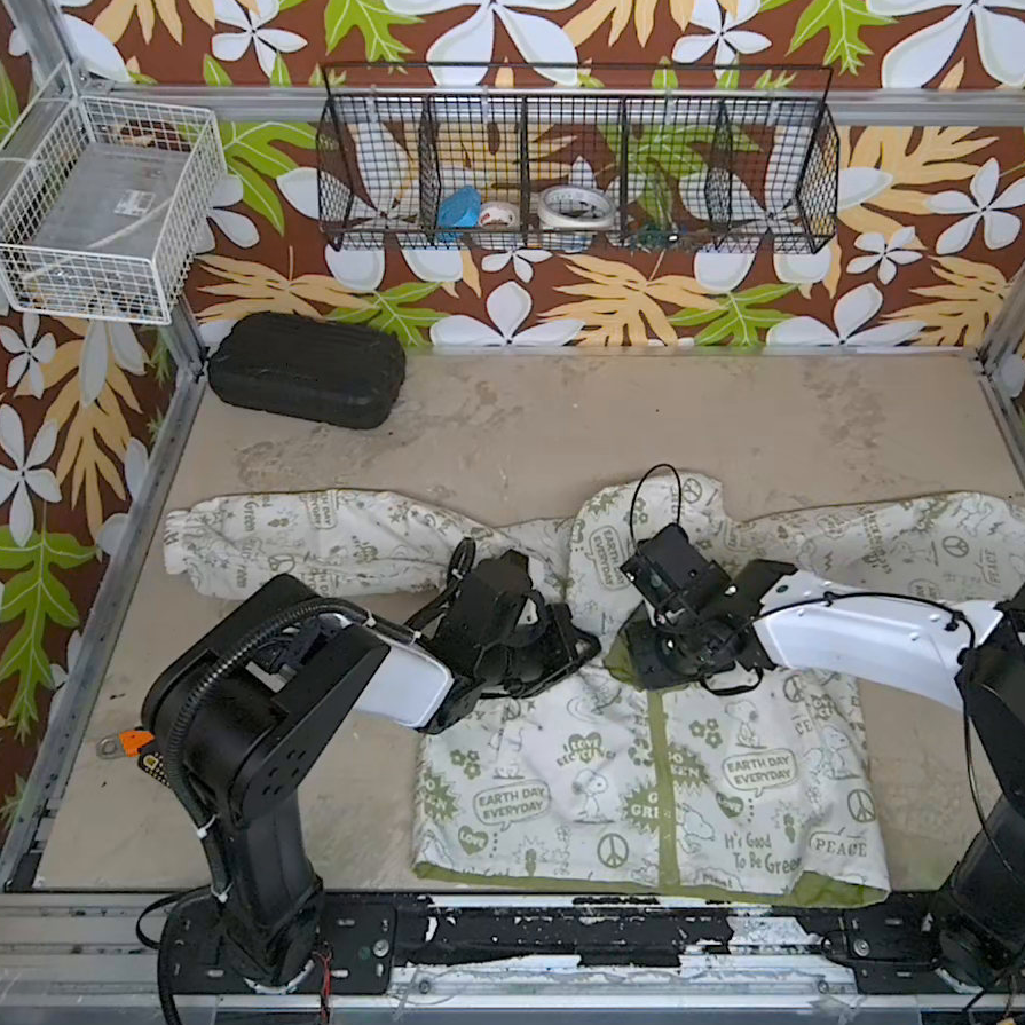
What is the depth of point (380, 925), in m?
0.765
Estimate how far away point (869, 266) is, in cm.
116.2
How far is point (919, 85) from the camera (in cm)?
95.6
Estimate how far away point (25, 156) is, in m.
0.840
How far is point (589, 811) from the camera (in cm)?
82.9
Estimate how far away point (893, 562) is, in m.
1.006
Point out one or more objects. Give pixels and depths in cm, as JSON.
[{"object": "blue object in basket", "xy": [459, 210], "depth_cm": 94.7}, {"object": "black wire basket", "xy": [746, 158], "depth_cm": 99.4}, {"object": "white wire basket", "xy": [103, 206], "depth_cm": 88.0}, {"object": "black zippered case", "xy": [330, 371], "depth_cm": 114.0}, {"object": "white tape roll", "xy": [559, 206], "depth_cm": 100.1}]
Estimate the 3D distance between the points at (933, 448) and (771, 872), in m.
0.602
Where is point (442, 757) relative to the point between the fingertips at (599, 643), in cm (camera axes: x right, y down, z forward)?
-16.5, 9.8, -7.8
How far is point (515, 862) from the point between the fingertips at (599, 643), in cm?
23.9
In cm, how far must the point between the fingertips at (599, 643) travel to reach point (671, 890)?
25.3
